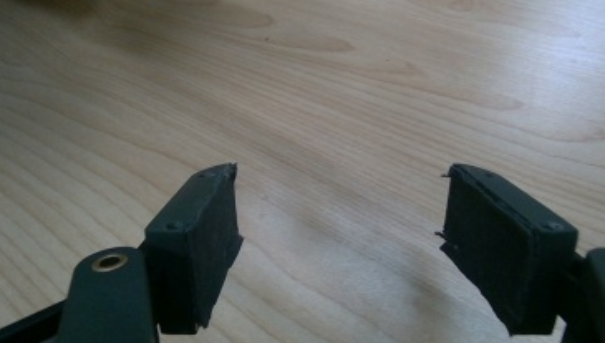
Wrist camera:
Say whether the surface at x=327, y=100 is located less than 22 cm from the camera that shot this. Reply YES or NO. YES
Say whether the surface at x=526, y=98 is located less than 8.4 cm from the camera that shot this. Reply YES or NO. NO
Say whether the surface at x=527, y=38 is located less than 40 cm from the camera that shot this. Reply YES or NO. YES
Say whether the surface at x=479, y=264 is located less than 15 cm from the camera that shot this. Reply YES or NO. YES
